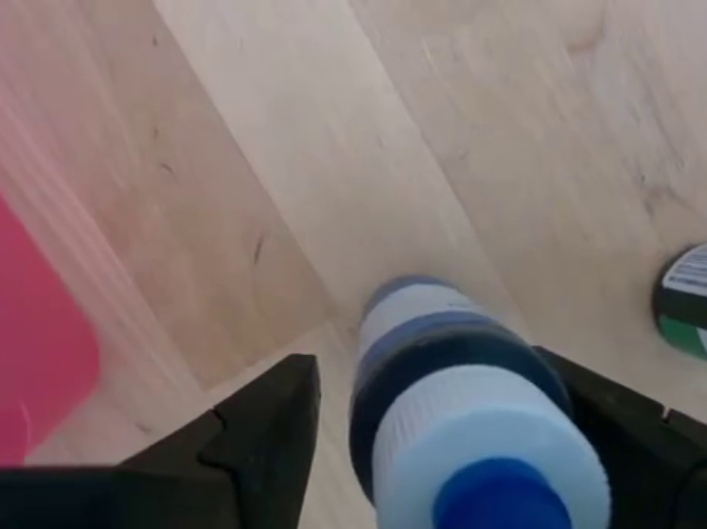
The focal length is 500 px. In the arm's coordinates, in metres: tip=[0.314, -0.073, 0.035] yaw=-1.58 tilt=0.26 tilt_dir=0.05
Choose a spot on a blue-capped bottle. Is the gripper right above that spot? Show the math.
Blue-capped bottle: at (471, 432)
Spot straight below the gripper: (420, 364)
Offset right in the picture: about 0.001 m
Offset up in the picture: about 0.007 m (as if seen from straight overhead; perspective puts the point's pixel below the landing spot)
Picture right, in the arm's axes = (cos(yaw), sin(yaw)) = (cos(-1.58), sin(-1.58)) = (-0.009, -1.000)
Picture up, in the arm's axes = (-sin(yaw), cos(yaw)) = (1.000, -0.009)
Move = offset right * picture right + offset up * picture up = 0.001 * (-0.009, -1.000) + 0.007 * (1.000, -0.009) = (0.007, -0.001) m
Target = tip + move = (0.314, -0.073) + (0.007, -0.001) = (0.321, -0.074) m
Length of the move = sqrt(0.007^2 + (-0.001)^2) = 0.007 m
Lined up (within 0.02 m)? 0.007 < 0.02, so yes
